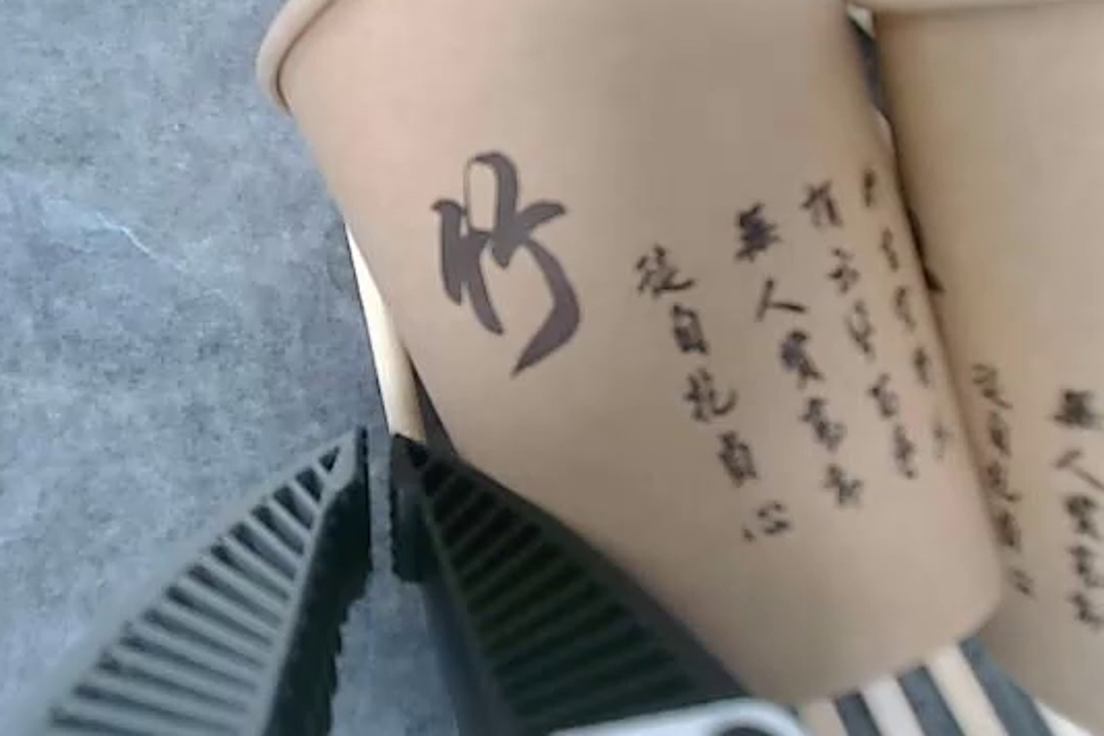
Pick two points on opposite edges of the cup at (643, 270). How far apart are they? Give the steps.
True size ≈ 5.6 cm
Edges: (402, 331), (900, 207)
Size in pixels = √((900 − 402)² + (331 − 207)²) = 513 px
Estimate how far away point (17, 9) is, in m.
0.17
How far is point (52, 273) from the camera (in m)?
0.16
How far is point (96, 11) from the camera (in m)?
0.17
